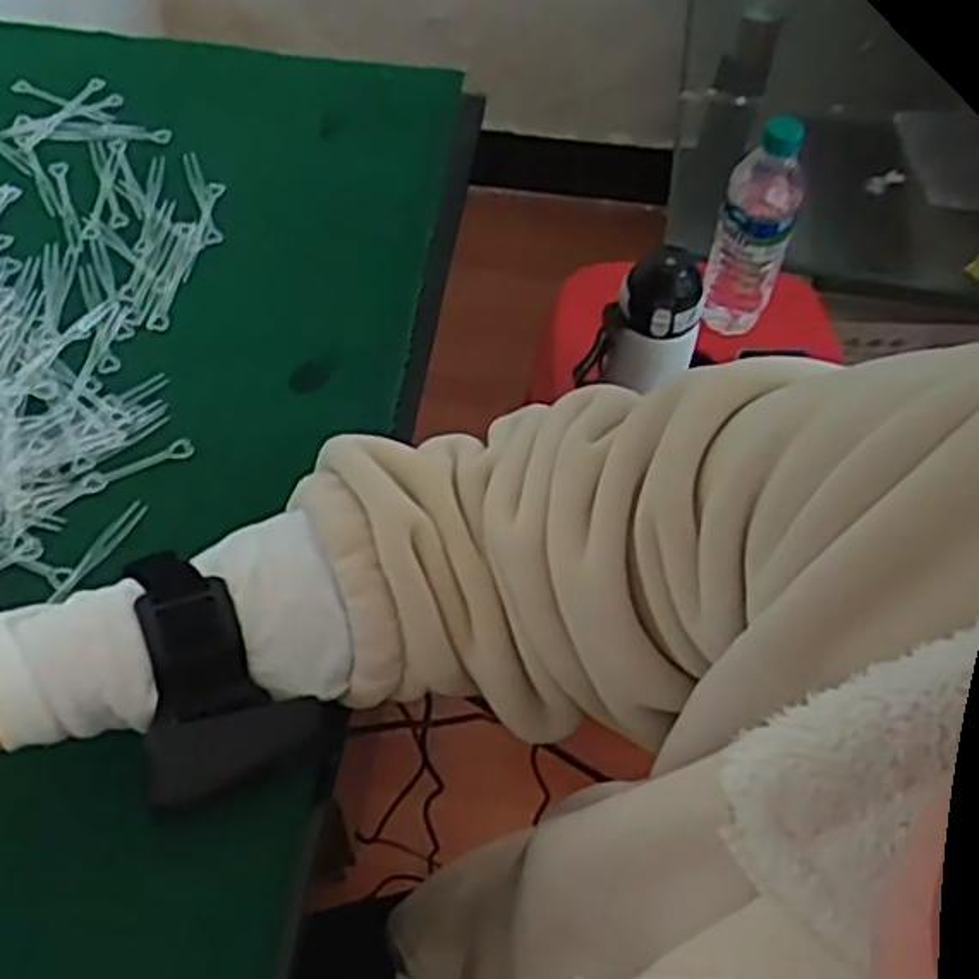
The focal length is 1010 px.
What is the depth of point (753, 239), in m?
0.903
